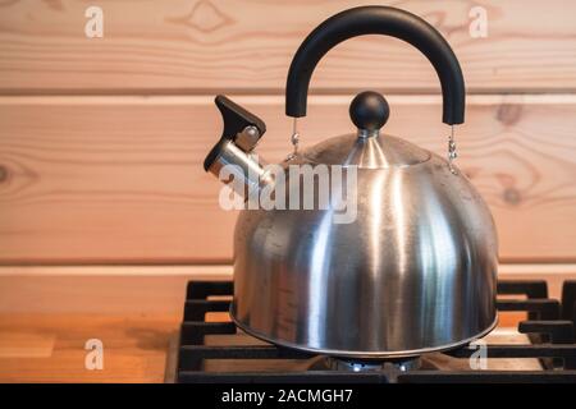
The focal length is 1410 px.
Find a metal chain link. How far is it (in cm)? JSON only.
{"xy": [295, 139], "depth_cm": 101.8}
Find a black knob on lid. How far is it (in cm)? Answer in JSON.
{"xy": [369, 110], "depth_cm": 99.8}
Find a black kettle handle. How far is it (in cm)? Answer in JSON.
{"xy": [376, 27], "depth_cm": 98.8}
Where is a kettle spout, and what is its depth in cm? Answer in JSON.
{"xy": [238, 150], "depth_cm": 102.0}
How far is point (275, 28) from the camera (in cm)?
115.7
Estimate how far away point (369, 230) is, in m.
0.957
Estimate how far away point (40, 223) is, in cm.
118.9
